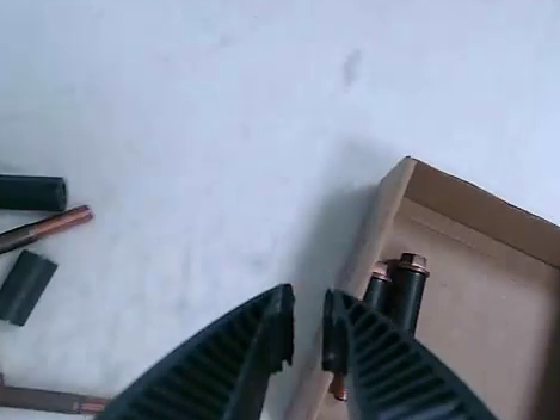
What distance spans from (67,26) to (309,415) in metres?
0.241

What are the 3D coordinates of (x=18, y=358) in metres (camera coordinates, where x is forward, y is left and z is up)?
(0.270, 0.124, -0.071)

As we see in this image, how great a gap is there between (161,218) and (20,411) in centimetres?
11.1

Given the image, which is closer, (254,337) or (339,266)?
(254,337)

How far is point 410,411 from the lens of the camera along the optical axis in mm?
88

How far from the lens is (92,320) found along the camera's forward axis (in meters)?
0.277

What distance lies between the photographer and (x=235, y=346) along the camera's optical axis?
10.9 centimetres

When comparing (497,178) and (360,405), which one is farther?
(497,178)

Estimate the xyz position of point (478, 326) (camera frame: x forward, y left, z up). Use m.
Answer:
(0.296, -0.112, -0.066)

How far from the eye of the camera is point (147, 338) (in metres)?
0.278

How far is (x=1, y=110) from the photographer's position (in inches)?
11.58

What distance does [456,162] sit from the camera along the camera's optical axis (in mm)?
318

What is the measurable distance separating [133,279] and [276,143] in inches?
4.18

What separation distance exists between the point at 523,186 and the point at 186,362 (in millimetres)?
277

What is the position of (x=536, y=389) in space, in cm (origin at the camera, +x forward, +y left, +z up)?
(29.2, -14.4, -10.1)

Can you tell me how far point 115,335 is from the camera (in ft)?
0.907

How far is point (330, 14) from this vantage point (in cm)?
32.8

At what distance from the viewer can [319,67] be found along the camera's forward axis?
320 millimetres

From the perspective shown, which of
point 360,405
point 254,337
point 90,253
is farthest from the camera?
point 90,253

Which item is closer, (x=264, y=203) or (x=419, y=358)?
(x=419, y=358)

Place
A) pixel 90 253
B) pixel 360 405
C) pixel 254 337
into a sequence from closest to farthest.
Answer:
1. pixel 360 405
2. pixel 254 337
3. pixel 90 253

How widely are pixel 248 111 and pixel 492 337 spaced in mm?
189

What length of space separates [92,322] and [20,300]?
0.034 meters
